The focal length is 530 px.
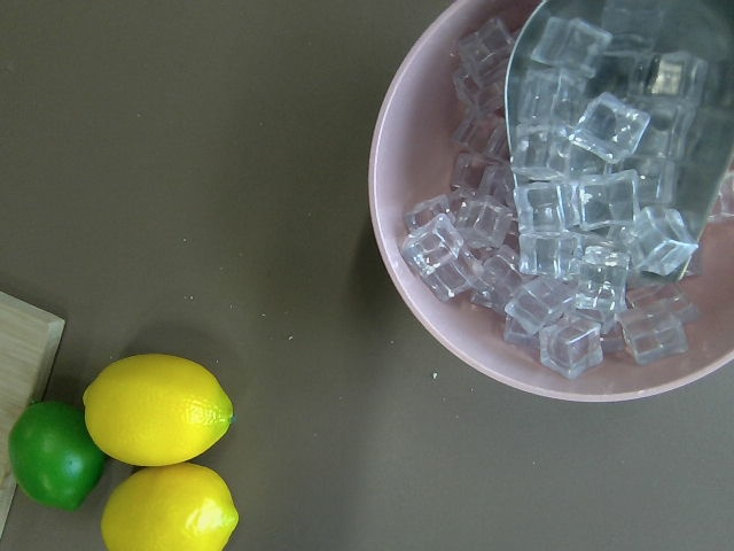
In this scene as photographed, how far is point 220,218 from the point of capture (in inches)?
13.84

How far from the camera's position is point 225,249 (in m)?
0.35

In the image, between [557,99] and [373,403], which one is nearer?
[557,99]

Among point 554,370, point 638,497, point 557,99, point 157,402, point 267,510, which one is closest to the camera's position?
point 557,99

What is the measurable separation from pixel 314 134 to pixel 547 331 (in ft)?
0.61

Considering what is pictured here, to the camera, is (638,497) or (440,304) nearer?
(440,304)

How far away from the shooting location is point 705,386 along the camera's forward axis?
0.32 meters

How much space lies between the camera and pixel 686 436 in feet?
1.07

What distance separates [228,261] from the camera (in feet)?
1.16

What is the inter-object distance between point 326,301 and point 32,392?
0.21 m

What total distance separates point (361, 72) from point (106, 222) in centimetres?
19.9

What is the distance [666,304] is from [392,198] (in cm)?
14.3

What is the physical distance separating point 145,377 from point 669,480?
0.33m

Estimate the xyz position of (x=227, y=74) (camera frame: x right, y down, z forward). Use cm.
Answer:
(-9.1, -12.9, 34.4)

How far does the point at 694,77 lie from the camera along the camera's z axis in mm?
229

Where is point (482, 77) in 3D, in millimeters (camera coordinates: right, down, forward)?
(57, -99, 266)

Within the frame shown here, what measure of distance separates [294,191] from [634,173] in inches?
7.86

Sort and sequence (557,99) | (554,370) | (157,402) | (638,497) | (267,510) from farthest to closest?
(267,510) > (638,497) > (157,402) > (554,370) > (557,99)

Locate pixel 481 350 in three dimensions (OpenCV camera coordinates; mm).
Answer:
(56, 38, 261)

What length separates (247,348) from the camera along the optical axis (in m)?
0.35

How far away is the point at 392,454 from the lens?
0.35 meters

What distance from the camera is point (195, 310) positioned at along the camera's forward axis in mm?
358

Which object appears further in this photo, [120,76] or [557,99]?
[120,76]
